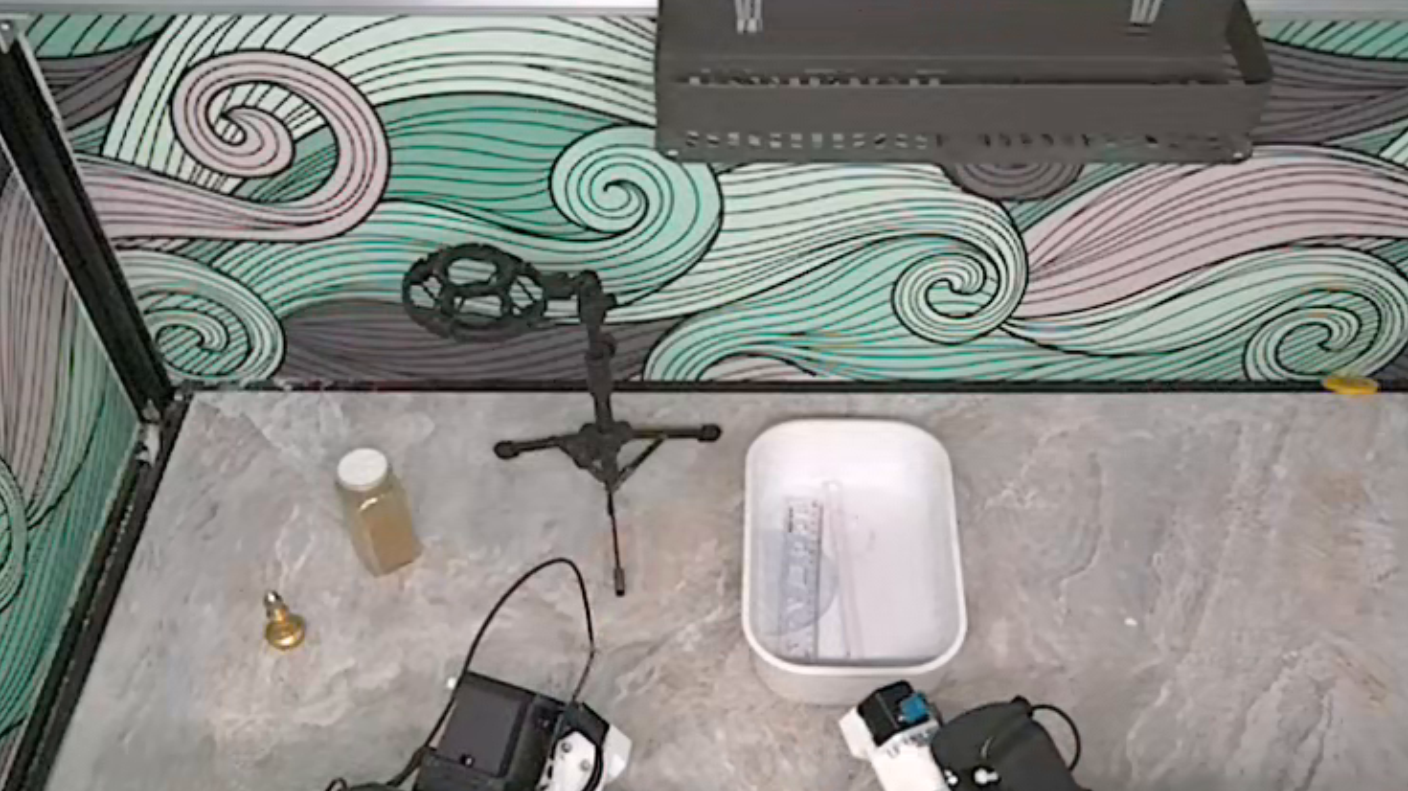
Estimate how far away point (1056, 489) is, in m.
1.17
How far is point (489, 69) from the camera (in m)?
1.04
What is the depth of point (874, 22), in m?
0.96
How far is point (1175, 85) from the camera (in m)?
0.97
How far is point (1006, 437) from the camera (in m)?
1.21
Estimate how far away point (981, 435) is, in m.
1.21
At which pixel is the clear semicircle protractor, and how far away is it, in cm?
(805, 569), 110.7 cm
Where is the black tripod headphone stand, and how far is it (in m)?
(483, 293), 0.970 m
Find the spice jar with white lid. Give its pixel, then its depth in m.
(386, 541), 1.087 m
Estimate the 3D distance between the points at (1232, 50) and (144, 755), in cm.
92.0
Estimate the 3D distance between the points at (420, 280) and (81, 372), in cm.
39.4
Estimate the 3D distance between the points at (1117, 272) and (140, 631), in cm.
84.9
